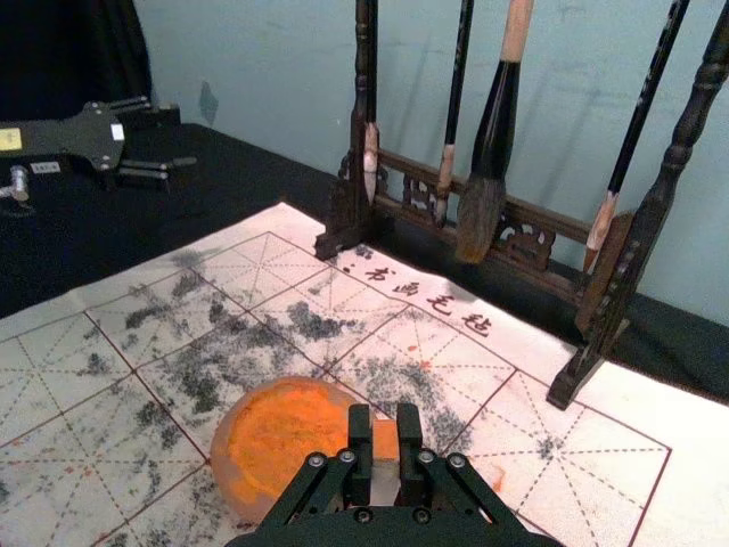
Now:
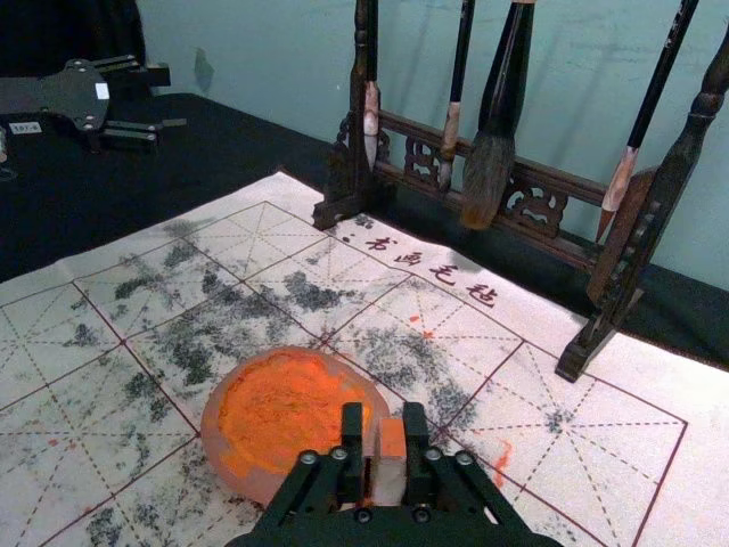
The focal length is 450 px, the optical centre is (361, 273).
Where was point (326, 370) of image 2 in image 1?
[328, 399]
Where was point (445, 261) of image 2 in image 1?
[442, 291]
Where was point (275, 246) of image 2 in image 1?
[278, 276]
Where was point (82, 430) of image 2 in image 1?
[96, 457]
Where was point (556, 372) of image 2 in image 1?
[547, 400]
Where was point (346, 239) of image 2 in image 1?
[347, 270]
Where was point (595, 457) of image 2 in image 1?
[584, 483]
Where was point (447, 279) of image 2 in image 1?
[443, 309]
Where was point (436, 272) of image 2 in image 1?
[433, 303]
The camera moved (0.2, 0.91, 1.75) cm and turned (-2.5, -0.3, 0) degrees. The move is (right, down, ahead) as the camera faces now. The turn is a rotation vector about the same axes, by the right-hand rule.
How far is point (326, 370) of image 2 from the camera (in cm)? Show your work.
Same point in image 1: (328, 399)
Lens distortion: small
Without the rotation = (328, 399) rotated by (2.5, 0.3, 0) degrees = (331, 378)
Disparity in y = 378 - 370 = 8 px, too small to triangulate
Depth by eye ≈ 24.8 cm
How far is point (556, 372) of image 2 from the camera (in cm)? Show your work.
Same point in image 1: (547, 400)
Lens distortion: small
Without the rotation = (547, 400) rotated by (2.5, 0.3, 0) degrees = (548, 379)
Disparity in x = 548 - 556 = -8 px, too small to triangulate
Depth by eye ≈ 28.5 cm
